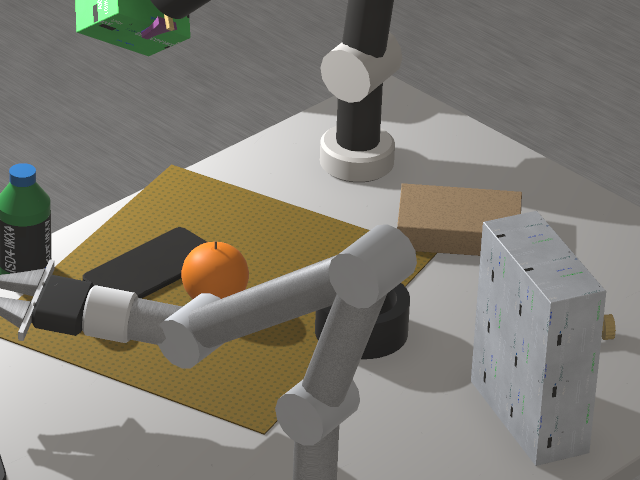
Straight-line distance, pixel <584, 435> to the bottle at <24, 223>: 0.68 metres.
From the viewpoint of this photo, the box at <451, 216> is 3.54 metres away.
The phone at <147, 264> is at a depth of 3.49 metres.
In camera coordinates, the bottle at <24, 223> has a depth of 3.41 metres.
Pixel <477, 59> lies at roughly 5.21 metres from the camera.
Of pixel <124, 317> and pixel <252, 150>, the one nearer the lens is pixel <124, 317>.
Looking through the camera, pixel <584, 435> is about 3.22 metres away.
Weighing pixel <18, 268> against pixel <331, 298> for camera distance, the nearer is pixel <331, 298>.
